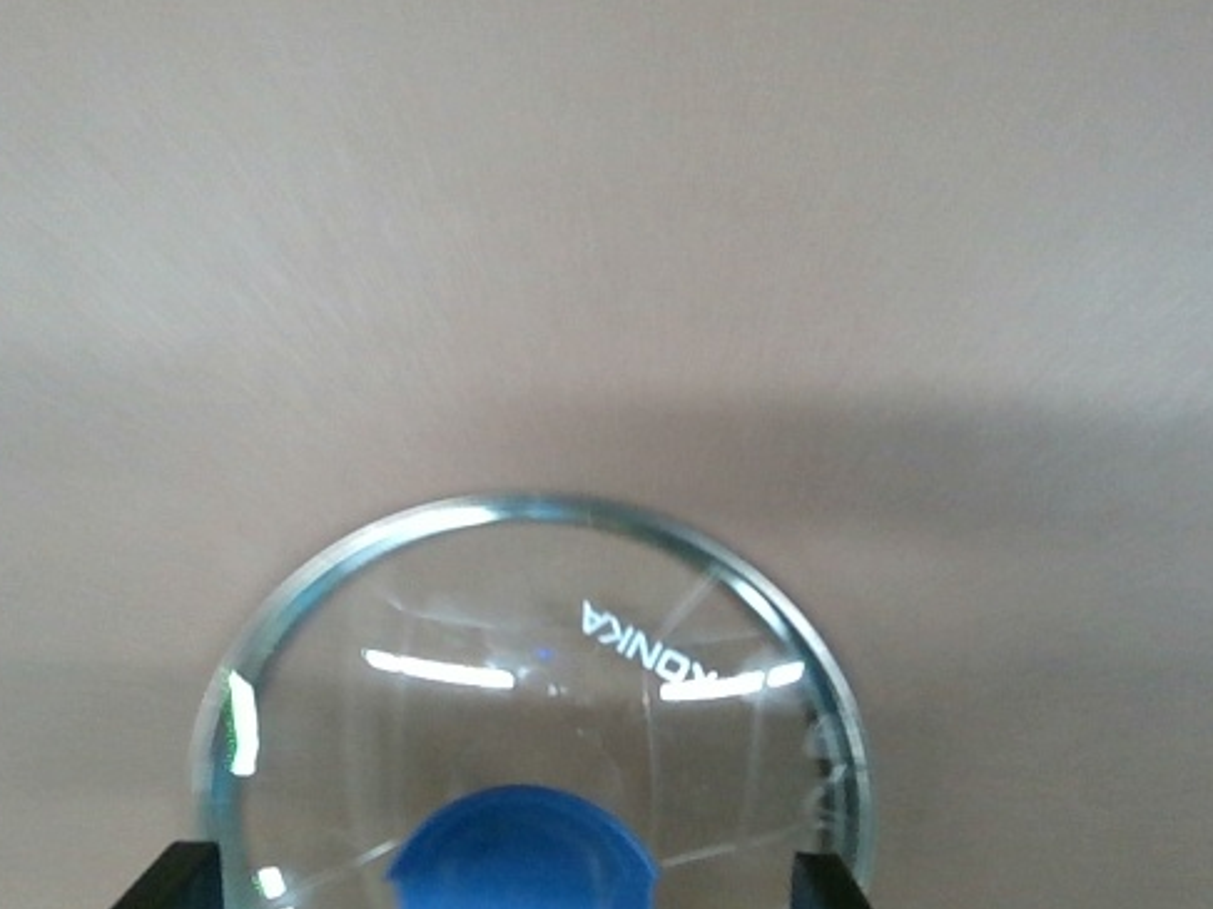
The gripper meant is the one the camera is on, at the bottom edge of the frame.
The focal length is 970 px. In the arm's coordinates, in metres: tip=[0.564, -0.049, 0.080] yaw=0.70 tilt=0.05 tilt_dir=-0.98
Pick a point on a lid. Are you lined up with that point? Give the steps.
Lid: pixel (524, 748)
Going straight down, the gripper lands at: (517, 830)
Gap right in the image ~ -0.001 m
Gap up in the image ~ -0.003 m
Image right, in the arm's axes = (cos(yaw), sin(yaw)) = (cos(0.70), sin(0.70)) = (0.765, 0.644)
Image up, in the arm's axes = (-sin(yaw), cos(yaw)) = (-0.644, 0.765)
Move = gap right * image right + gap up * image up = -0.001 * (0.765, 0.644) + (-0.003) * (-0.644, 0.765) = (0.001, -0.003) m
New position = tip + move = (0.564, -0.049) + (0.001, -0.003) = (0.565, -0.052) m
Distance to move = sqrt(0.001**2 + (-0.003)**2) = 0.003 m
Lined up (within 0.02 m)? 0.003 < 0.02, so yes
